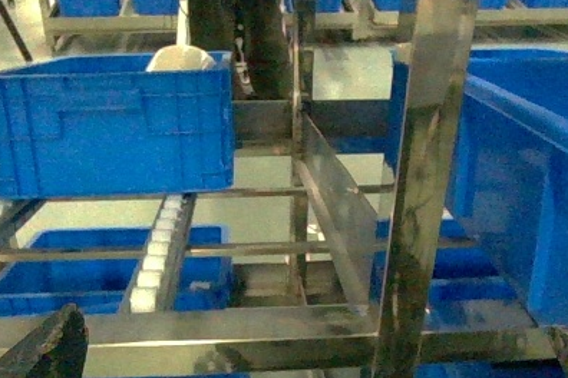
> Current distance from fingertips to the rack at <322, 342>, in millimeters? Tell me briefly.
About 385 millimetres.
